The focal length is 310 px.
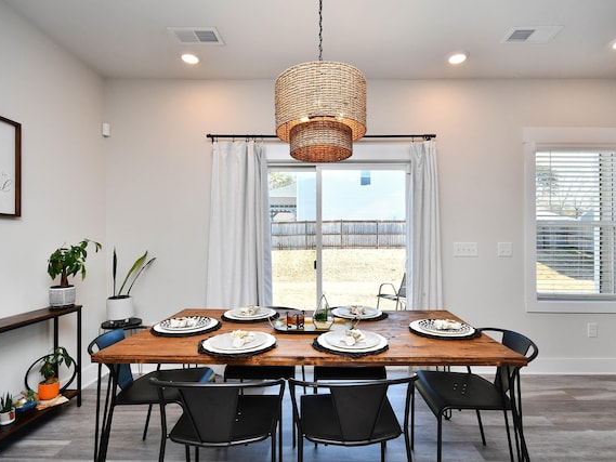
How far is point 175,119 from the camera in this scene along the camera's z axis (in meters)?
3.09

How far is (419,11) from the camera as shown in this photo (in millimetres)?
2105

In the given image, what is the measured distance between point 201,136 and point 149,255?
1249mm

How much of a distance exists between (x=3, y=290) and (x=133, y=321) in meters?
0.89

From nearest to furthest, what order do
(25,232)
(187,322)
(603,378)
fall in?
(187,322)
(25,232)
(603,378)

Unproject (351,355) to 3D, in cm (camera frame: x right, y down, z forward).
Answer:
(19, 55, 138)

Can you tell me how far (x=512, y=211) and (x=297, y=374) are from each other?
2.53 metres

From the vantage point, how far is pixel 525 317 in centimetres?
290

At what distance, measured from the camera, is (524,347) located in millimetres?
1675

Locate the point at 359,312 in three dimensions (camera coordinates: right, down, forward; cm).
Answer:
(34, 52, 201)

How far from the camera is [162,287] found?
10.1 feet

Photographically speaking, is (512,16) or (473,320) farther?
(473,320)

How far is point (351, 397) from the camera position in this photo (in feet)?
4.15

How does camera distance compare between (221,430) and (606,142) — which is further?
(606,142)

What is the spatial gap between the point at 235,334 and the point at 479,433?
1.77 m

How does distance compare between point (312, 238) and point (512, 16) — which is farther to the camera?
point (312, 238)

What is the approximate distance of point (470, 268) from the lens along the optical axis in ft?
9.66

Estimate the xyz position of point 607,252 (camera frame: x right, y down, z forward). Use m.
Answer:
(2.88, 0.21, 2.89)

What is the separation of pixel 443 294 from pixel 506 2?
2.29m

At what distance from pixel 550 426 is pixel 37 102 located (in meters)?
4.31

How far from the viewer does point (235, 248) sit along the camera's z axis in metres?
2.96

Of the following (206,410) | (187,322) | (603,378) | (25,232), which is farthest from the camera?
(603,378)

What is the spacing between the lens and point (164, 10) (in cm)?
218
